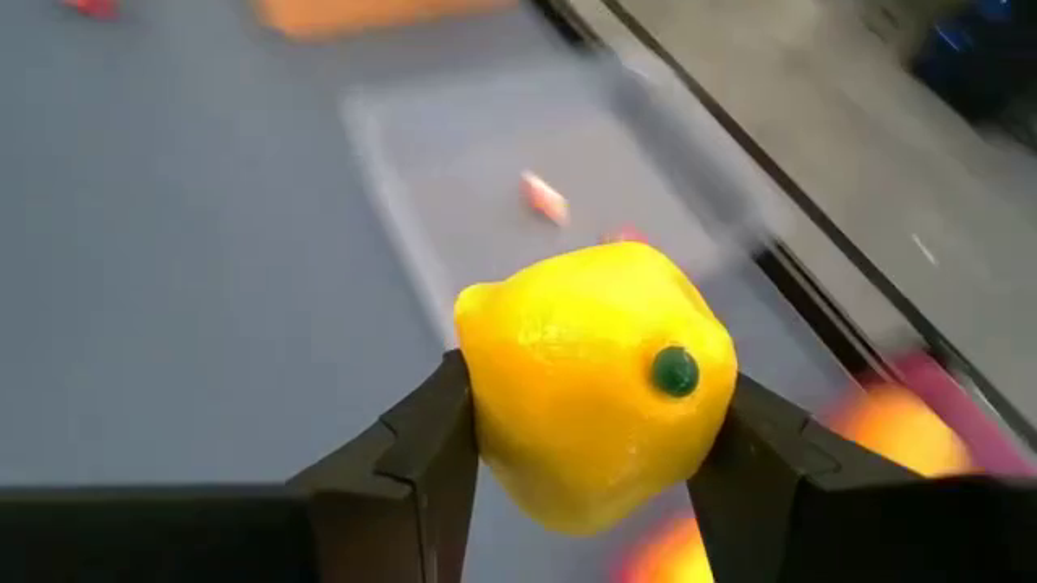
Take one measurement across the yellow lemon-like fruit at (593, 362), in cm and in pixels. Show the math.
True size: about 4.4 cm
Endpoints: (556, 257), (643, 502)
Apparent size = sqrt((643 - 556)^2 + (502 - 257)^2) = 260 px
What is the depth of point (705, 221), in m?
0.427
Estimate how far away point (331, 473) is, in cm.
6.0
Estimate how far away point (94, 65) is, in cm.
38.8
